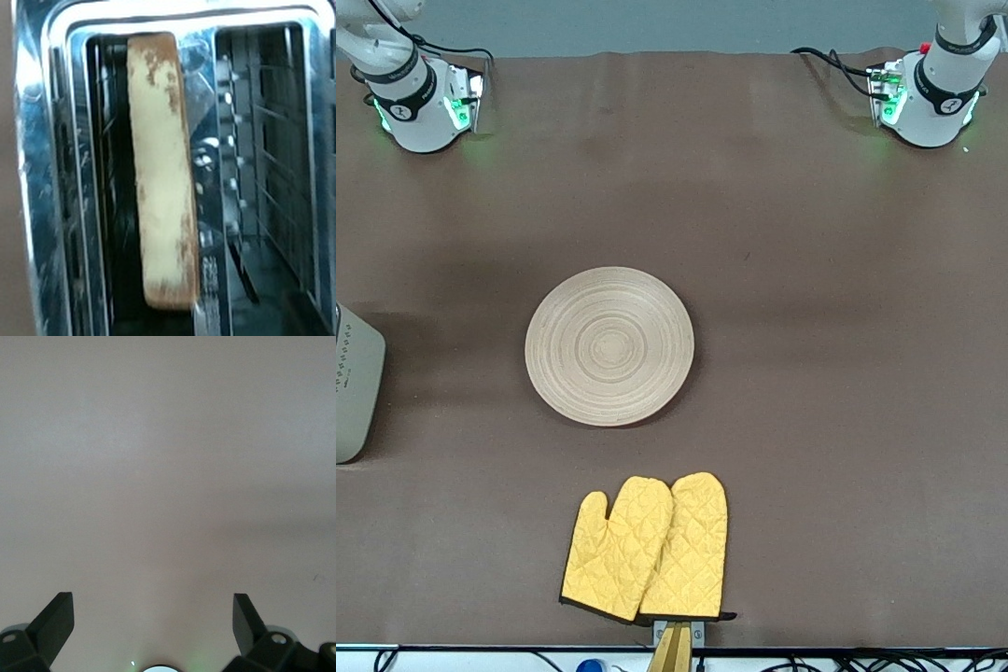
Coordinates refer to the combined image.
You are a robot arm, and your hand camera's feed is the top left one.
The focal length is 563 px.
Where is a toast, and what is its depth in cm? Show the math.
Location: (164, 171)
Edges: (153, 36), (173, 308)
Size in pixels = √((173 - 153)² + (308 - 36)²) = 273 px
True size ≈ 10.4 cm
Depth = focal length · true size / size in pixels = 563 · 10.4 / 273 = 21.4 cm
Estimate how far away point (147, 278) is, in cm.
20.8
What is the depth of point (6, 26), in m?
0.402
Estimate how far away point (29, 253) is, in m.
0.233
